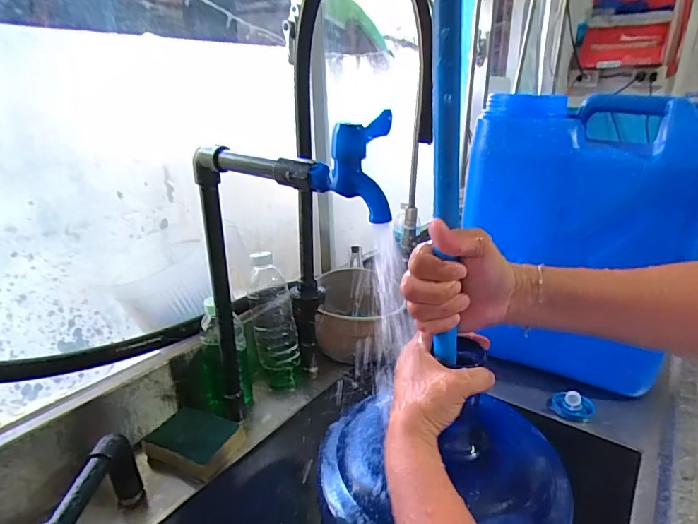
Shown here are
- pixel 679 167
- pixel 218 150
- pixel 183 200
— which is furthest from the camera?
pixel 183 200

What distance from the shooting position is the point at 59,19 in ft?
1.90

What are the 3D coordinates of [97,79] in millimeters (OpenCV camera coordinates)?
(-319, -231, 613)

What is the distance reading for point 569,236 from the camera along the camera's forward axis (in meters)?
0.60

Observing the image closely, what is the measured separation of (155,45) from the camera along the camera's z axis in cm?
63.9

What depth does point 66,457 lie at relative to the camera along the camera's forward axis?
0.51 meters

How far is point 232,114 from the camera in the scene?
82.9 centimetres

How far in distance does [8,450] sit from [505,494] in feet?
1.59

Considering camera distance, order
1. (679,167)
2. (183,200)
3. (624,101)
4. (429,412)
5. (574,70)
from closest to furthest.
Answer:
(429,412) → (679,167) → (624,101) → (183,200) → (574,70)

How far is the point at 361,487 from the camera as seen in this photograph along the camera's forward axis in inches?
15.33

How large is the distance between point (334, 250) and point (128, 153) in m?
0.44

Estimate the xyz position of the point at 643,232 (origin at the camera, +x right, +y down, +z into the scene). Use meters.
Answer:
(0.379, -0.037, 0.549)

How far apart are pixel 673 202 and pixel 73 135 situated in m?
0.75

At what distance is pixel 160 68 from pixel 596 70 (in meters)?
1.93

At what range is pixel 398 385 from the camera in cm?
38.1

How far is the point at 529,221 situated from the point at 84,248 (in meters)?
0.60

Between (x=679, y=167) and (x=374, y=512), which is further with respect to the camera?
(x=679, y=167)

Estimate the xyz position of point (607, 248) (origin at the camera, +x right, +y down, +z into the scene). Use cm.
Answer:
(34.8, -1.7, 57.8)

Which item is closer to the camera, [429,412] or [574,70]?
[429,412]

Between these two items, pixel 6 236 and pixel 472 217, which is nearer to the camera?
pixel 6 236

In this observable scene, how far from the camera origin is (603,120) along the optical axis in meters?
0.60

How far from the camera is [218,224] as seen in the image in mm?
523

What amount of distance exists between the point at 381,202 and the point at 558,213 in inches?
13.13
